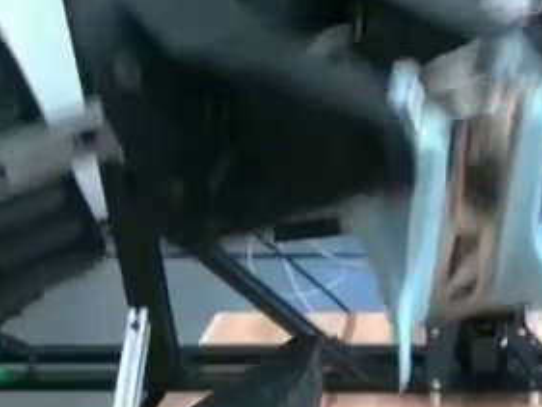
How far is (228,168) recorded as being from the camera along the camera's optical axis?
13.8 centimetres

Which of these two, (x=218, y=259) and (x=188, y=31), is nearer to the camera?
(x=188, y=31)

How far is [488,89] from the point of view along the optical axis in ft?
0.29

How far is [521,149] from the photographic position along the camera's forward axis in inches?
3.50

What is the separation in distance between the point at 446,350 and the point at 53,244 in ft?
2.00

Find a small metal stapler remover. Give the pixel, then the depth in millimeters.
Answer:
(469, 176), 94 millimeters

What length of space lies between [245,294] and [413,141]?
1.968 ft

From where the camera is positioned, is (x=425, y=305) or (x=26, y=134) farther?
(x=26, y=134)

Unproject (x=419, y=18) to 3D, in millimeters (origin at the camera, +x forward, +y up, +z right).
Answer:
(114, 34, 28)

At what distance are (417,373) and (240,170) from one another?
1.954 feet

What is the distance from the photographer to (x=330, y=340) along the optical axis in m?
0.69

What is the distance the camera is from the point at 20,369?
31.30 inches

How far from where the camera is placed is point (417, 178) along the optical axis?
90 millimetres

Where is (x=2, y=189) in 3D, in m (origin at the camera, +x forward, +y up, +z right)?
(0.161, 0.003, -0.061)

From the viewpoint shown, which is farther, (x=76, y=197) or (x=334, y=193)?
(x=76, y=197)

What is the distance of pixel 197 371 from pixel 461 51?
68.9 cm

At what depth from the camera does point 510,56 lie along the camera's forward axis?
92 mm

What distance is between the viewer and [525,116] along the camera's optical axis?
8.7 cm
